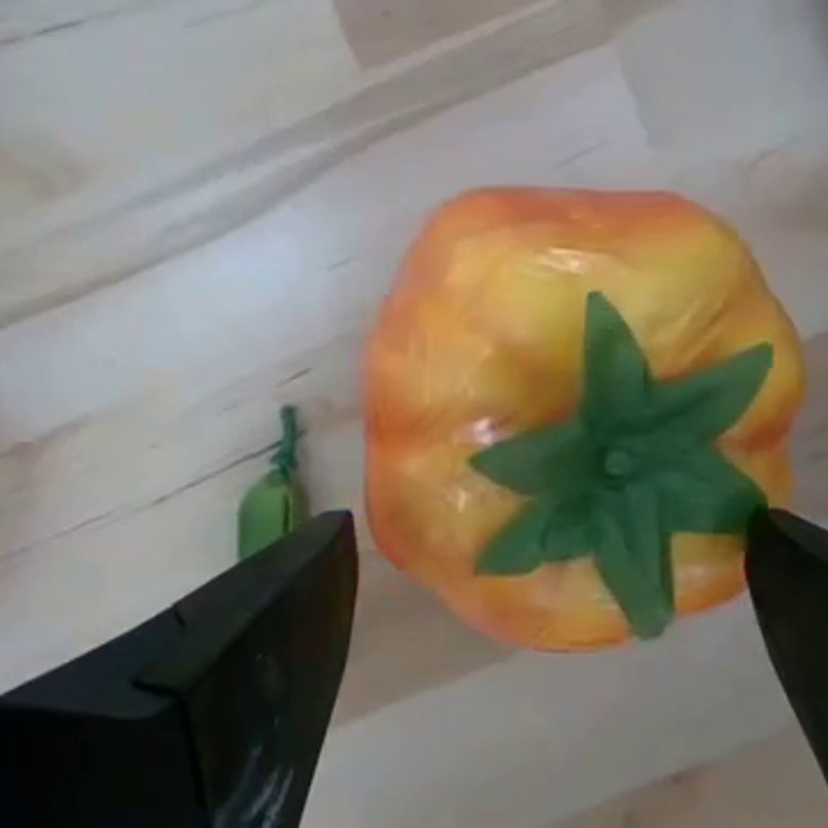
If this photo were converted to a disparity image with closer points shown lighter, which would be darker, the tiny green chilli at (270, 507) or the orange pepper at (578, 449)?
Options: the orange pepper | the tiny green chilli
the tiny green chilli
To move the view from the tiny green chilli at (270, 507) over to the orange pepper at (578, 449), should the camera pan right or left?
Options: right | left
right
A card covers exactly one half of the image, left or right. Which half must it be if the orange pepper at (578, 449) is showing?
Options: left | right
left
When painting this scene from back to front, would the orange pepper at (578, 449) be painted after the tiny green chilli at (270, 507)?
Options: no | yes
yes
